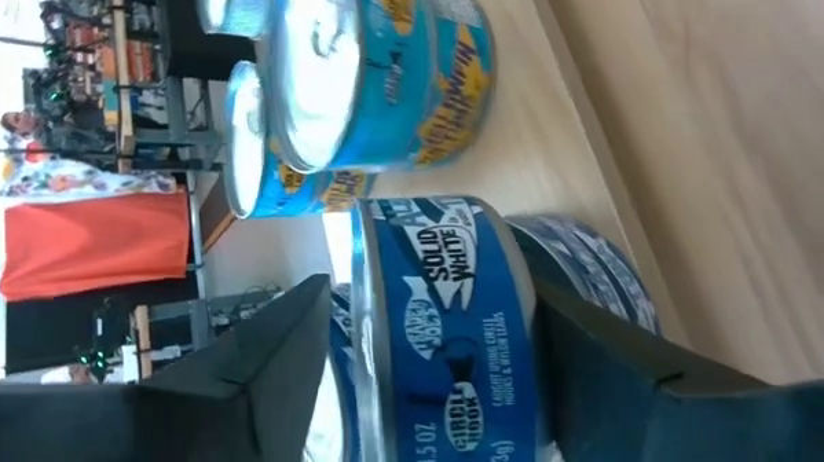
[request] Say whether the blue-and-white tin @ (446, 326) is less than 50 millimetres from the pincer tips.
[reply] Yes.
